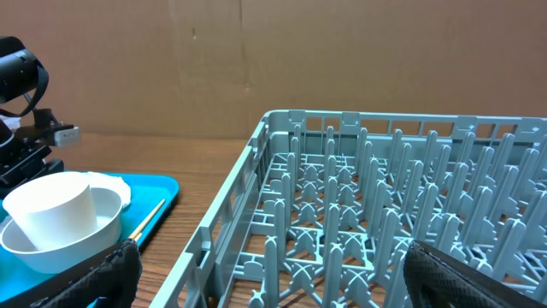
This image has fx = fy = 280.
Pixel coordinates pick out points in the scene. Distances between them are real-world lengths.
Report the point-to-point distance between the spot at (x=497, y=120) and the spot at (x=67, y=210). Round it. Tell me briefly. Roughly 0.58 meters in a straight line.
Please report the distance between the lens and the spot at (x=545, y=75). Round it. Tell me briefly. Depth: 0.50 meters.
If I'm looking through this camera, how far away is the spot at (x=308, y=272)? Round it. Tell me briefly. Roughly 0.29 meters from the viewpoint.
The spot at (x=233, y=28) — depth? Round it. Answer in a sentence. It's roughly 0.54 meters from the lens.
